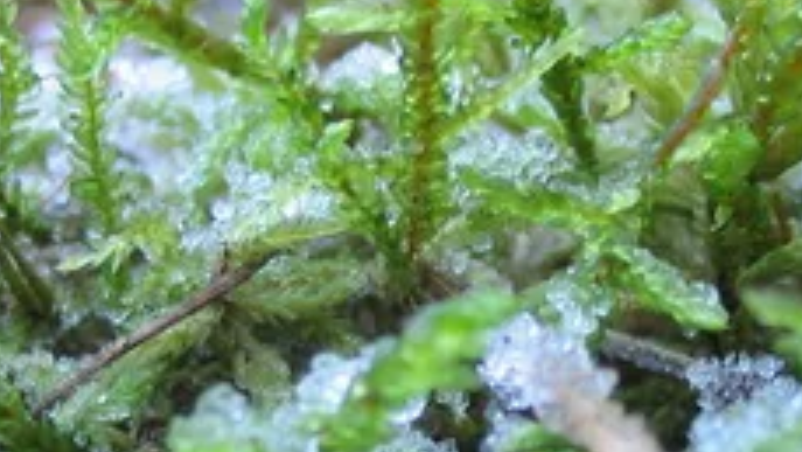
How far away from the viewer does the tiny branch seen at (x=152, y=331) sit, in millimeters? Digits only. 106
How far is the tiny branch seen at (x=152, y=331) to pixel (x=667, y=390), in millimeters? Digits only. 27
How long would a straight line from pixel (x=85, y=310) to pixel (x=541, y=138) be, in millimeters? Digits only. 27
